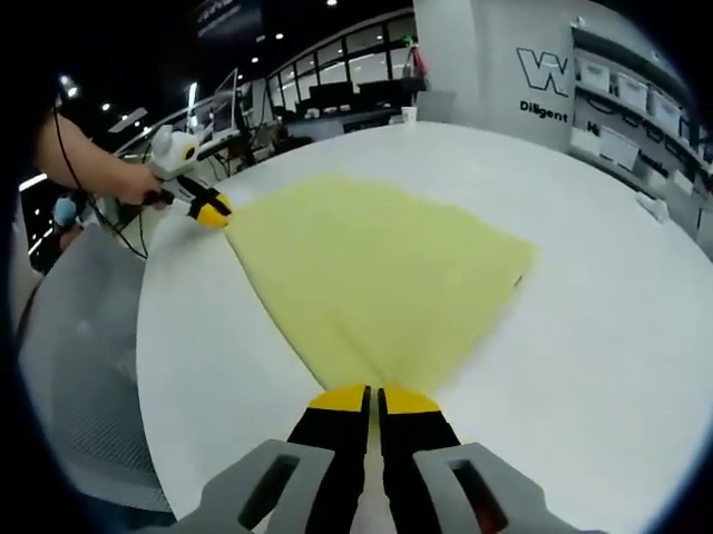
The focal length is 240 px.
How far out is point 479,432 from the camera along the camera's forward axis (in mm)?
99

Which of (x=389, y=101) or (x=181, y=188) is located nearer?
(x=181, y=188)

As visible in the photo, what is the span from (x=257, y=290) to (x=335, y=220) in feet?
0.40

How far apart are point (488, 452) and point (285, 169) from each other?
59.9 centimetres

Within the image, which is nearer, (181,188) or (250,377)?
(250,377)

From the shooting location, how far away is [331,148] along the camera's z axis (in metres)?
0.60

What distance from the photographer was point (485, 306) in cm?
15.9

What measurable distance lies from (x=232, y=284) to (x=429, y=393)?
0.675ft

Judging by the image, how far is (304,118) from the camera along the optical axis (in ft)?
7.39

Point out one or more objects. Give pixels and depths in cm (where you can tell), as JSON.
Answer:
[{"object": "pale yellow garment", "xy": [379, 278], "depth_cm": 19.1}, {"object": "round white table", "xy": [602, 334]}]

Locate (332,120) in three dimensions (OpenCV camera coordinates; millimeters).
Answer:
(-371, -1558, 1932)

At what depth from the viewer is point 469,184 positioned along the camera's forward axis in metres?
0.32

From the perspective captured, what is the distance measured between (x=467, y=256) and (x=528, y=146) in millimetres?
758

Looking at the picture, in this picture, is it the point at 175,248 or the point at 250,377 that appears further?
the point at 175,248

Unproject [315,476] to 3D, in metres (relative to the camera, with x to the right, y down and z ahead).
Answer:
(-0.014, 0.052, 0.044)

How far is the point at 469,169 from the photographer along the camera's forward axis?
376 mm

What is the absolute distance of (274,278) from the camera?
208 millimetres

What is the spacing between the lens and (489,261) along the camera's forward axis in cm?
19.1
